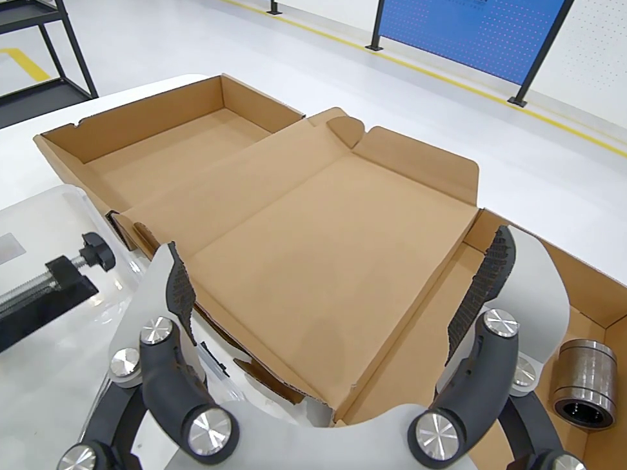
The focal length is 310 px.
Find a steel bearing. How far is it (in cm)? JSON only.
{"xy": [586, 384], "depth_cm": 27.2}
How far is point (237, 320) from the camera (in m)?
0.278
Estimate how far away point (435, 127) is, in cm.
200.3
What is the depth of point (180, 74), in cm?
223.8
